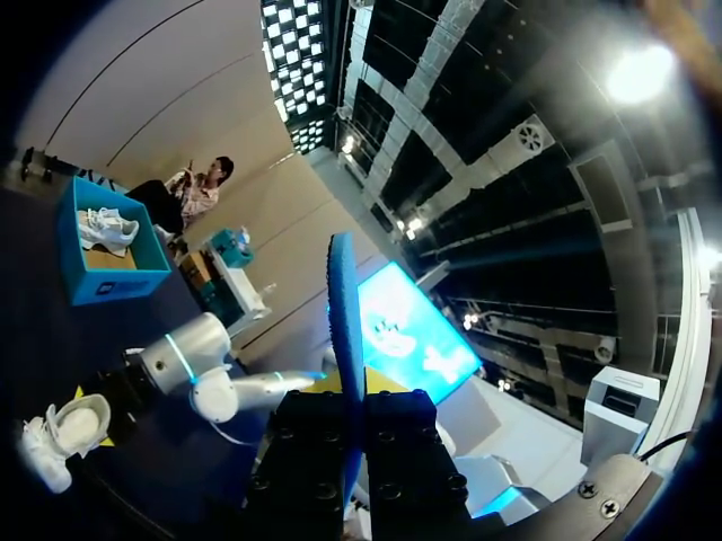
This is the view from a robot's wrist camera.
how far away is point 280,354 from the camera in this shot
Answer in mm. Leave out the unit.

2097

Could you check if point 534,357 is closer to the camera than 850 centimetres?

yes

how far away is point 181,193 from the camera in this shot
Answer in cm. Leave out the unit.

148.6

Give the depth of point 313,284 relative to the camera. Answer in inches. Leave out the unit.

88.5

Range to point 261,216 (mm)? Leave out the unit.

2366

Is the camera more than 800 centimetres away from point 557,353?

no

